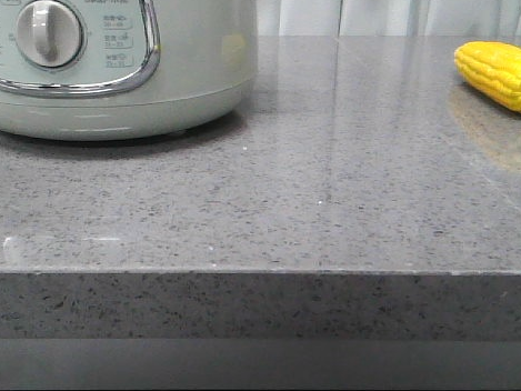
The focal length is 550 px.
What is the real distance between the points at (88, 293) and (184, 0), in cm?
19.7
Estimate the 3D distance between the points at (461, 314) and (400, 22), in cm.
67.6
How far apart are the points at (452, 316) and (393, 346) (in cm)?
4.4
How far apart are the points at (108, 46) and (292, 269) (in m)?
0.18
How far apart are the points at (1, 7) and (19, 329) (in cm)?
19.2
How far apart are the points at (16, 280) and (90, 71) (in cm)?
14.0
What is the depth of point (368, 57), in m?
0.85
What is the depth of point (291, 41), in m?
0.83
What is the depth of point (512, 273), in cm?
24.9
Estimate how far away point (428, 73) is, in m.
0.85
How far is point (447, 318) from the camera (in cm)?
25.8
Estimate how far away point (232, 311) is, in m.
0.26
